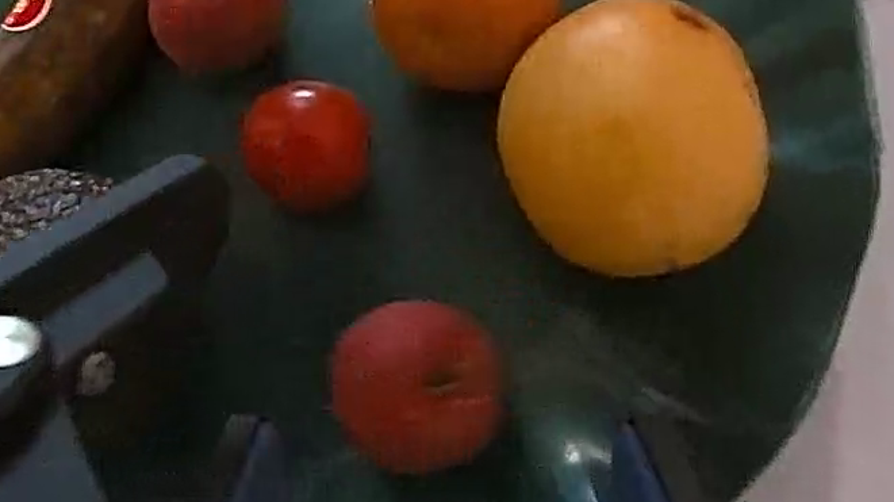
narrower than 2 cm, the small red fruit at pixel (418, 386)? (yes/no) no
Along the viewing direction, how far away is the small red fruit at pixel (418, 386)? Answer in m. 0.143
